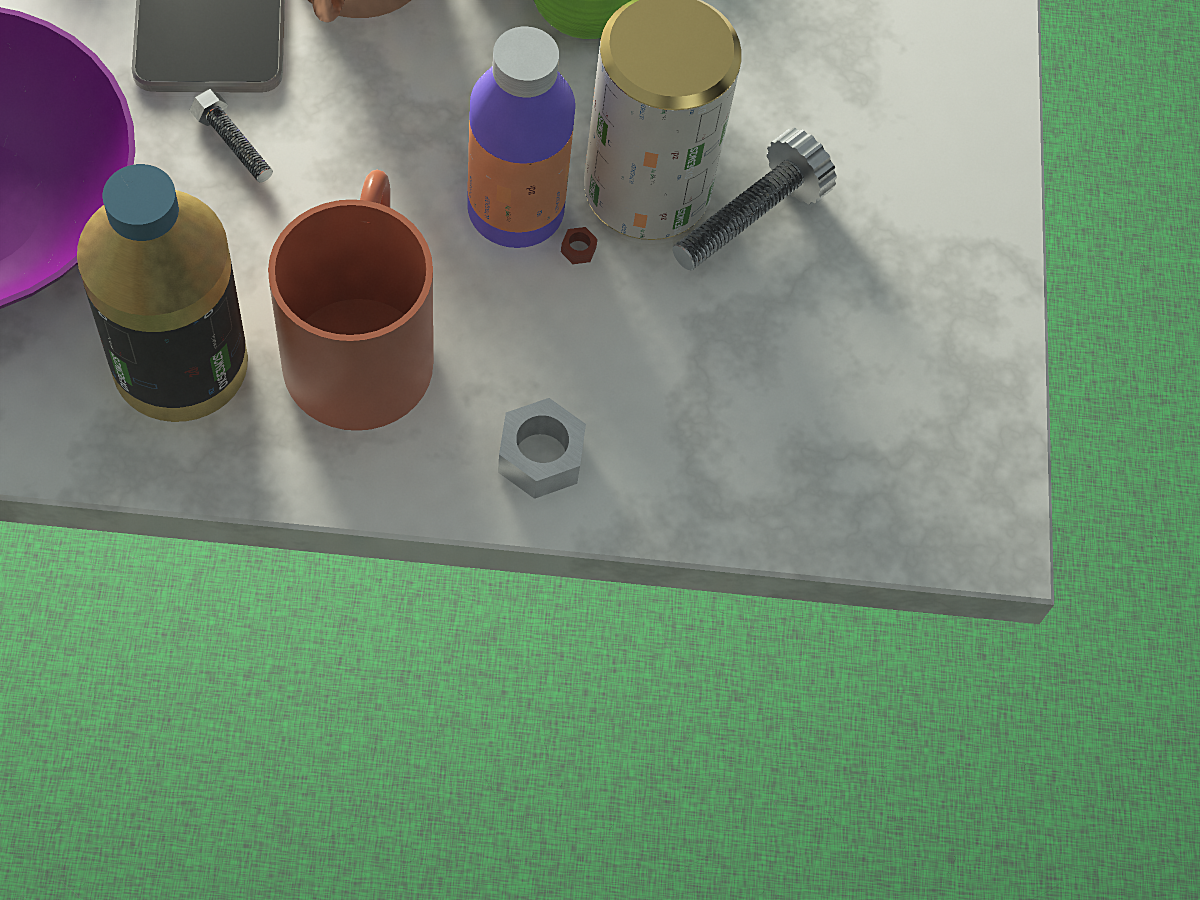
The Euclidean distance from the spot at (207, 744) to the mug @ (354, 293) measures 88.4 centimetres.
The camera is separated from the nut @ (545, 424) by 96.3 centimetres.
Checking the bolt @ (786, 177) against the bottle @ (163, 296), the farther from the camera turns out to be the bolt.
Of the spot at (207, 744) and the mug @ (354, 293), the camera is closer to the mug @ (354, 293).
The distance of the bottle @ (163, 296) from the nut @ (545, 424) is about 19.7 centimetres.
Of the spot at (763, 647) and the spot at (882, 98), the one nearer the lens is the spot at (882, 98).
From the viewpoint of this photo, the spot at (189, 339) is 89.5 centimetres away.
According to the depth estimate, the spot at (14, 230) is 99.5 centimetres from the camera.
